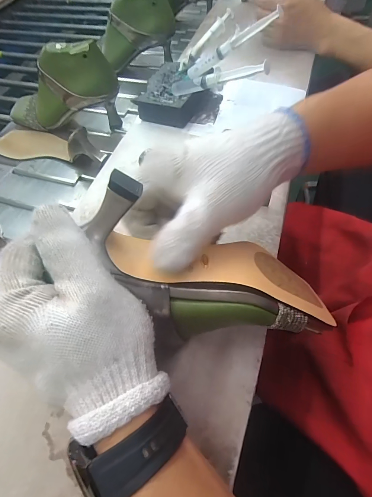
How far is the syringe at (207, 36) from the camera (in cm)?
46.2
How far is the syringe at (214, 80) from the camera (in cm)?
38.9
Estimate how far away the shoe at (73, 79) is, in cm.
51.0
